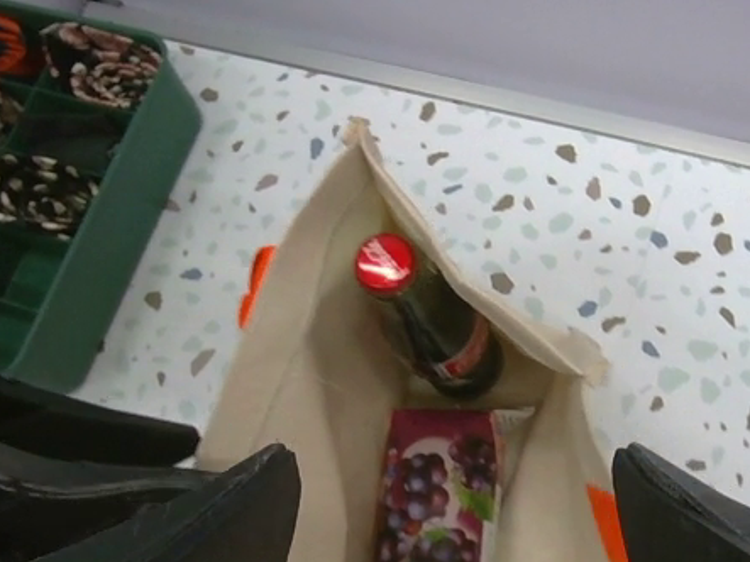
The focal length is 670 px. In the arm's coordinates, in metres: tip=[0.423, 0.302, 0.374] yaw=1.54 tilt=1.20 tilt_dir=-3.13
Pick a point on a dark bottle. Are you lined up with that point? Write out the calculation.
Dark bottle: at (447, 342)
Going straight down, the gripper lands at: (512, 555)
Gap right in the image ~ -0.027 m
Gap up in the image ~ 0.104 m
Image right, in the arm's axes = (cos(yaw), sin(yaw)) = (cos(1.54), sin(1.54)) = (0.031, 1.000)
Image up, in the arm's axes = (-sin(yaw), cos(yaw)) = (-1.000, 0.031)
Move = gap right * image right + gap up * image up = -0.027 * (0.031, 1.000) + 0.104 * (-1.000, 0.031) = (-0.105, -0.024) m
Target = tip + move = (0.423, 0.302) + (-0.105, -0.024) = (0.318, 0.278) m
Distance to move = sqrt((-0.105)**2 + (-0.024)**2) = 0.108 m
Lined up (within 0.02 m)? 0.108 >= 0.02, so no
